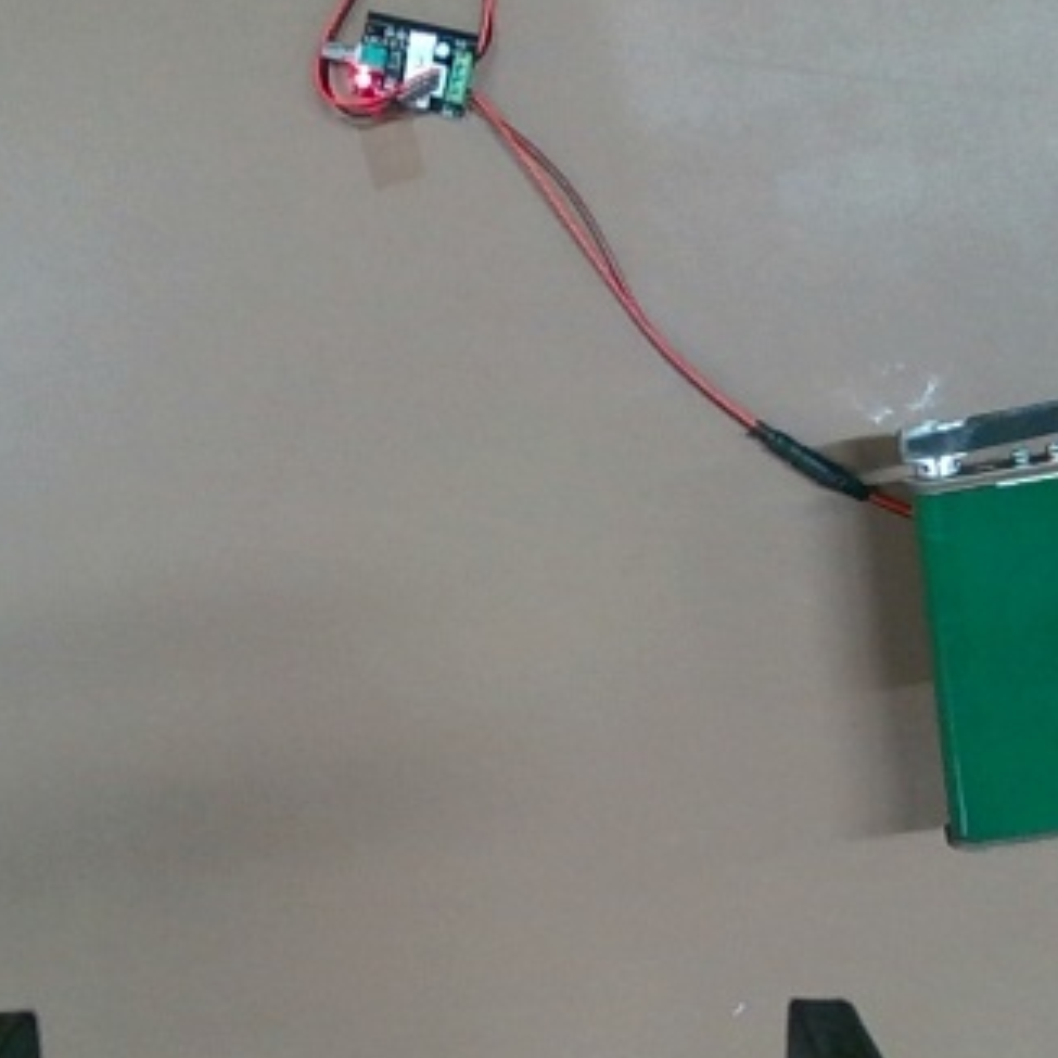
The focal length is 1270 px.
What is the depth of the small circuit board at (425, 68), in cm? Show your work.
Physical size ≈ 4.8 cm
Endpoints: (360, 52), (470, 79)
Size in the image = √((470 − 360)² + (79 − 52)²) = 113 px
Distance from the camera = focal length × physical size ÷ size in the image = 1270 × 4.8 ÷ 113 = 53.9 cm
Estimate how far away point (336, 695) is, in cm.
59.5
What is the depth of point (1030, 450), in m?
0.508
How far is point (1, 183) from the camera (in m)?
0.557
